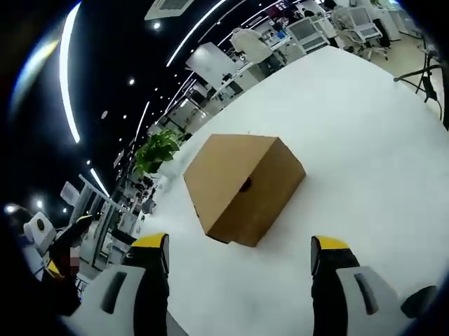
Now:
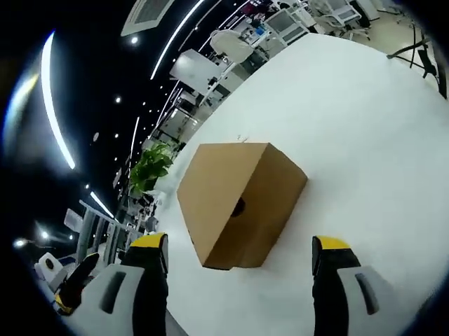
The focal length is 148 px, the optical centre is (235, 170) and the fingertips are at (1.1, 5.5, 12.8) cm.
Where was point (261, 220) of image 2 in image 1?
[260, 204]
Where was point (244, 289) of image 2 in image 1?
[239, 264]
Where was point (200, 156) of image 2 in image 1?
[211, 143]
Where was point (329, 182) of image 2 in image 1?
[324, 180]
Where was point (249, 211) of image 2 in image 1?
[252, 194]
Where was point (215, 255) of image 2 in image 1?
[217, 228]
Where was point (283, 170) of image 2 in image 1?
[286, 163]
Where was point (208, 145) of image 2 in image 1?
[219, 135]
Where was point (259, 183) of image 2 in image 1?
[263, 171]
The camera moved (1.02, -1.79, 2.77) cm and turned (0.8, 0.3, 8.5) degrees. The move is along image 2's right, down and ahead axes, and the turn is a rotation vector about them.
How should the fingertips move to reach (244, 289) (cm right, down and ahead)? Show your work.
Match in image 1: (239, 264)
Lens distortion: too large to triangulate
Depth ≈ 17.6 cm
Right of the camera ≈ 1.5 cm
Down from the camera ≈ 18.6 cm
From the fingertips = (right, down, depth) - fingertips = (1.5, 18.6, 17.6) - (1.1, 5.5, 12.8) = (0.4, 13.1, 4.8) cm
Between the fingers? no
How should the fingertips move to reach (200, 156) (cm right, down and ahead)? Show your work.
Match in image 1: (211, 143)
Lens distortion: small
Without the rotation = (211, 143) rotated by (-0.8, -0.3, -8.5) degrees = (207, 149)
Disparity in x = 207 - 200 = 7 px, too small to triangulate
Depth ≈ 34.6 cm
Right of the camera ≈ -8.3 cm
Down from the camera ≈ -3.5 cm
From the fingertips = (right, down, depth) - fingertips = (-8.3, -3.5, 34.6) - (1.1, 5.5, 12.8) = (-9.4, -9.0, 21.8) cm
Between the fingers? no
